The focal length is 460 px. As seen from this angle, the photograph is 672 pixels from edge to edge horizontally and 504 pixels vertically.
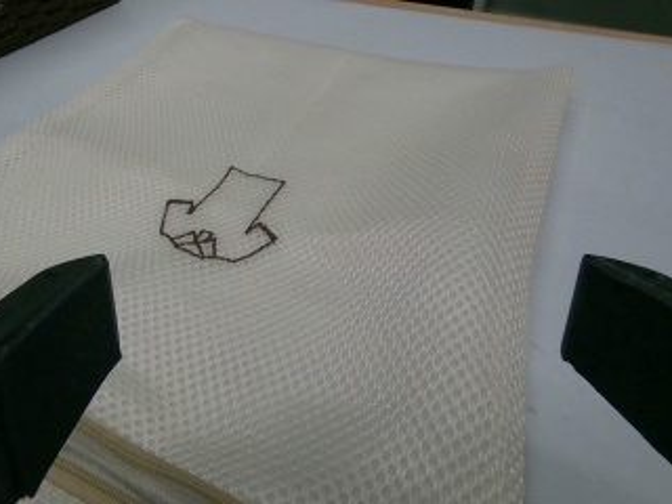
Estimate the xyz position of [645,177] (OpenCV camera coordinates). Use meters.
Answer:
(0.162, -0.039, 0.253)

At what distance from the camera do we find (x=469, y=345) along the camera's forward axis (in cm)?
17.7

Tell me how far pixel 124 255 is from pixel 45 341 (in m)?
0.144

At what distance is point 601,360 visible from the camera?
0.089 m

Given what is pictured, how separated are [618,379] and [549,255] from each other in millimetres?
138

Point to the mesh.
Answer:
(358, 158)

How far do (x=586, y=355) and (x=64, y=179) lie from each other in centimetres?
24.8

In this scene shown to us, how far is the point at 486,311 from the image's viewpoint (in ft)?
0.625

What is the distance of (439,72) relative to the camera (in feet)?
1.045

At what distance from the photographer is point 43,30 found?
369mm

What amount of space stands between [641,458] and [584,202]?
125mm

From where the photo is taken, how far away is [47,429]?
2.60 inches

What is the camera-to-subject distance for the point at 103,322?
0.273 feet

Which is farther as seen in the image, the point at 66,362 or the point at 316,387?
the point at 316,387

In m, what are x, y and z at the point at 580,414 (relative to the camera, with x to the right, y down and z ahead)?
(0.085, 0.057, 0.166)

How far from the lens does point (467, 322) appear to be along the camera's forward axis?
0.186m

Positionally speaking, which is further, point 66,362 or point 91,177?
point 91,177

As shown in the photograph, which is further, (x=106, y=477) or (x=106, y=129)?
(x=106, y=129)
